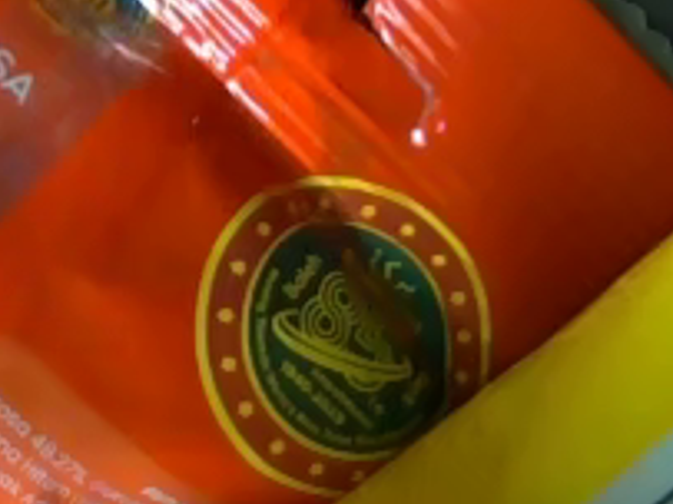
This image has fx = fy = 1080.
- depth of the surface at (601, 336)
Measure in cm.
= 7.9
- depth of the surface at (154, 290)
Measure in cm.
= 8.5
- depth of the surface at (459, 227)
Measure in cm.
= 9.2
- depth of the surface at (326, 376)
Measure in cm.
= 9.0
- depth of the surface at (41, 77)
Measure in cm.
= 8.4
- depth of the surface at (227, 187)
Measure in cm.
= 8.8
